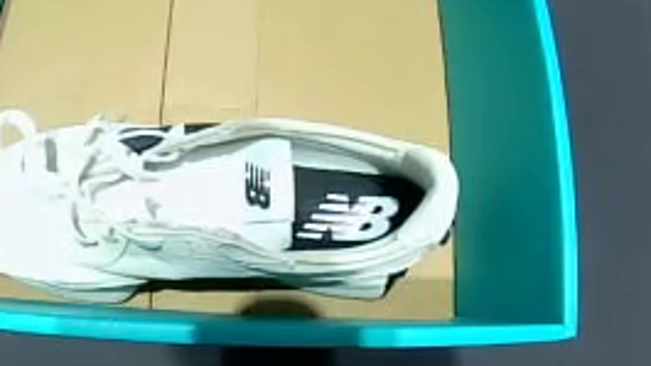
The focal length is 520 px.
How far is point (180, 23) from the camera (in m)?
0.359
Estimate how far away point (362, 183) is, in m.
0.306
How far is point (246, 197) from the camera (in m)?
0.242
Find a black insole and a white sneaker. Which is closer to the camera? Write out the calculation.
Black insole: at (340, 207), depth ≈ 30.6 cm
White sneaker: at (99, 210), depth ≈ 25.5 cm
Comparison: 25.5 < 30.6
Closer to the camera: white sneaker
